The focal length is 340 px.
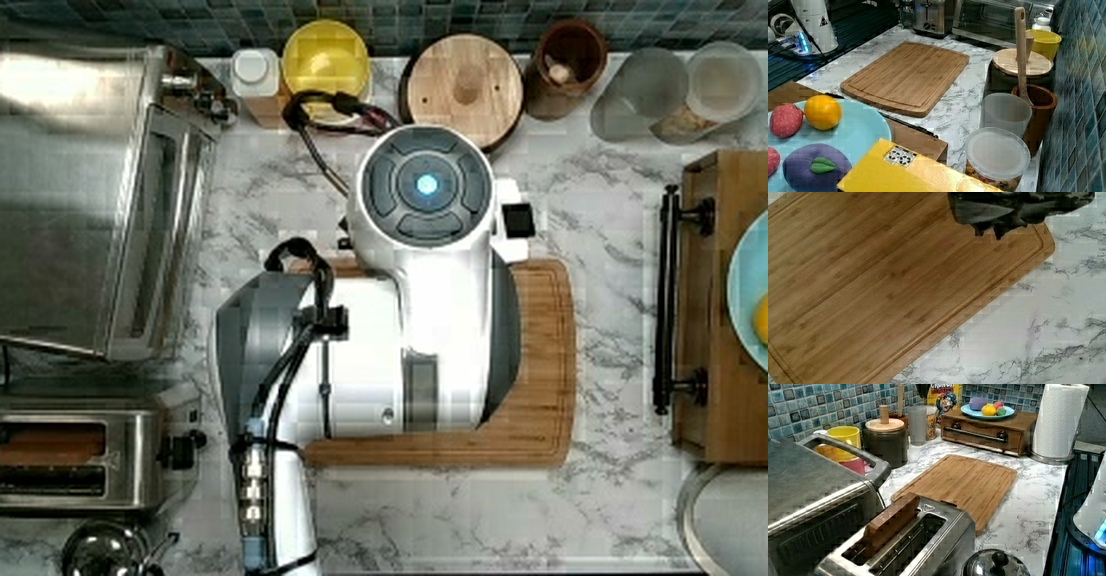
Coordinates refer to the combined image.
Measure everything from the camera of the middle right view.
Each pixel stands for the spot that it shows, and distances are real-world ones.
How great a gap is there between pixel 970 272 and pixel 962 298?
38mm

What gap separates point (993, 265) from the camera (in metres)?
0.469

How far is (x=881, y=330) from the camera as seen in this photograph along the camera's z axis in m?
0.450

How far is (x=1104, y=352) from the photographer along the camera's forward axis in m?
0.462

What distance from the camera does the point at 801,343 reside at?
445mm

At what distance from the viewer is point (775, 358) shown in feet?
1.450

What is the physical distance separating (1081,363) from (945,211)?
0.905 ft

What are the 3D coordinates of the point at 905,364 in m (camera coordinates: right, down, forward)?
(-0.042, 0.101, 0.447)

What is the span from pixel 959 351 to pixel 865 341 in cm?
12.6

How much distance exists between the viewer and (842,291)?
457 millimetres

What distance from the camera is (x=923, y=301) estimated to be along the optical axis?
1.503 ft

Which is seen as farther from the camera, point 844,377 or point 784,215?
point 784,215

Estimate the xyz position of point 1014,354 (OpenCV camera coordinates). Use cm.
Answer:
(10.4, 8.9, 45.9)

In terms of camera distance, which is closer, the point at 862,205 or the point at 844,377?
the point at 844,377

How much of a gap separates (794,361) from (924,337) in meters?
0.173

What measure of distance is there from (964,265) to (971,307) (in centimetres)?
5.7

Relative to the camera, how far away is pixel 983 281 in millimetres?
466

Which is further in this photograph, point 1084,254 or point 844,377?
point 1084,254

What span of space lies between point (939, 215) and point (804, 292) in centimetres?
21.2

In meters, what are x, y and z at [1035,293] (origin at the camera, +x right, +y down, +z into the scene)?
(0.136, 0.008, 0.474)

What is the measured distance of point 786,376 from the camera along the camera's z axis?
17.25 inches
